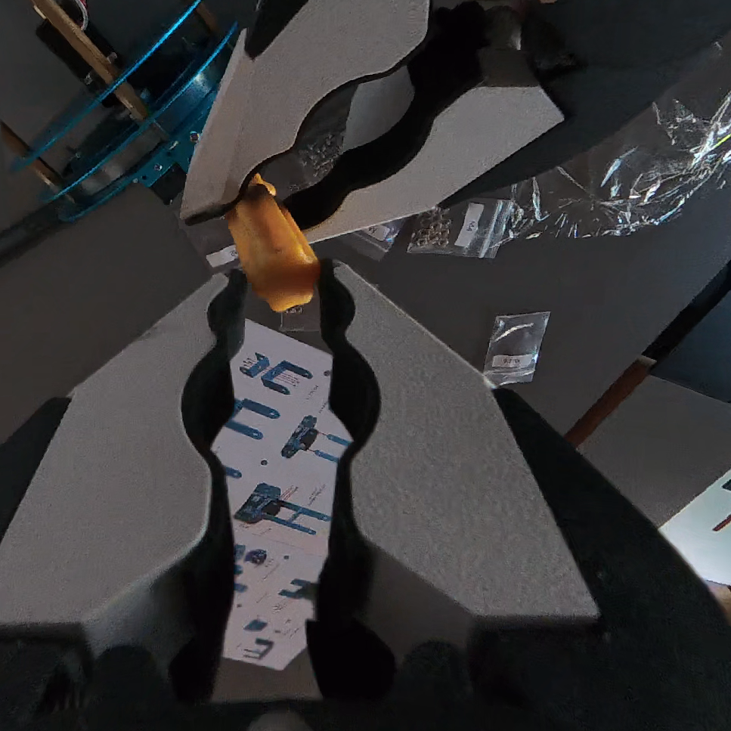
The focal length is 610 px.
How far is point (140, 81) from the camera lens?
0.803 feet

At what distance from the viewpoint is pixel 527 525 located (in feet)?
0.258

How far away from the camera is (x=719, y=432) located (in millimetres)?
574

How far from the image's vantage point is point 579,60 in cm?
13.9

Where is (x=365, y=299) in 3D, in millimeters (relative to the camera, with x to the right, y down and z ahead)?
(-1, -14, 119)

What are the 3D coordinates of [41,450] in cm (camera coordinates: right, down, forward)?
(-4.6, 1.1, 8.1)

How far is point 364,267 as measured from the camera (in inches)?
15.85

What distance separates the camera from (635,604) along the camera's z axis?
0.072 metres

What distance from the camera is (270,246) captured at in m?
0.141

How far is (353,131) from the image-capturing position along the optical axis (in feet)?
0.622

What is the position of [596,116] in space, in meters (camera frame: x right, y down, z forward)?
(0.055, -0.063, 0.154)

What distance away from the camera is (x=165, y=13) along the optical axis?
11.26 inches
